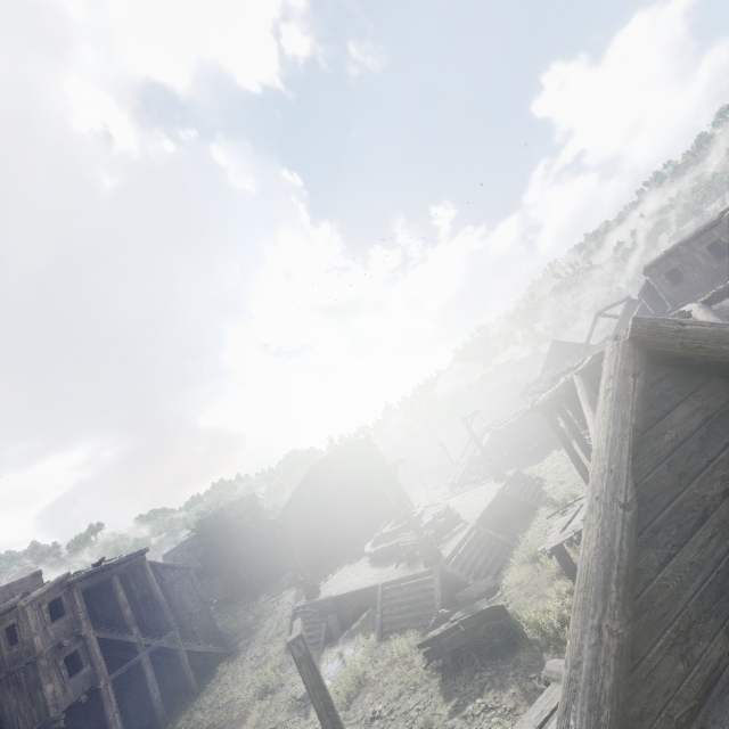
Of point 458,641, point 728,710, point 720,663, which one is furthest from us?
point 458,641

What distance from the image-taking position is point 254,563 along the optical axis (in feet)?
154

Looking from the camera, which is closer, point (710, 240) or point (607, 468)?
point (607, 468)

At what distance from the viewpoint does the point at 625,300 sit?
35.9m

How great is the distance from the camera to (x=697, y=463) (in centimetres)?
437

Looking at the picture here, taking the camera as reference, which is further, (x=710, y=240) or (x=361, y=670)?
(x=710, y=240)

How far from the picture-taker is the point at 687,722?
3.19 metres

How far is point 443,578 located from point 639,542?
1359 cm

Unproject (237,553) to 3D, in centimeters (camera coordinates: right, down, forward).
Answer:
(-1421, 2109, 4078)

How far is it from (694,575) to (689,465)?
4.00 feet

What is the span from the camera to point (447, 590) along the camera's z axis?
15086 millimetres

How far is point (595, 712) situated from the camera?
2857mm

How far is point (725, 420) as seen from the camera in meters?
4.75

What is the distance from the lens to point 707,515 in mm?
4102

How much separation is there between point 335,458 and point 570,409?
2389 cm

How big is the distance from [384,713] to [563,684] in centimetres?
1156

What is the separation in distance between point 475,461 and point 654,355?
136 ft

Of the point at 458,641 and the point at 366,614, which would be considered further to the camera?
the point at 366,614

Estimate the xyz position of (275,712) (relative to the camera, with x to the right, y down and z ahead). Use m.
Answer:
(-3.64, 14.17, 14.84)

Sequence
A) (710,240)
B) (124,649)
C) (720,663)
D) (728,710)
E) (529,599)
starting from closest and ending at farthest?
(728,710)
(720,663)
(529,599)
(710,240)
(124,649)

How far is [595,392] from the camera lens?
15352 millimetres

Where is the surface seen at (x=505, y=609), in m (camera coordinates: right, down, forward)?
(4.40, 7.67, 11.39)

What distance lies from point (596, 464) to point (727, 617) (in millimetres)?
1859
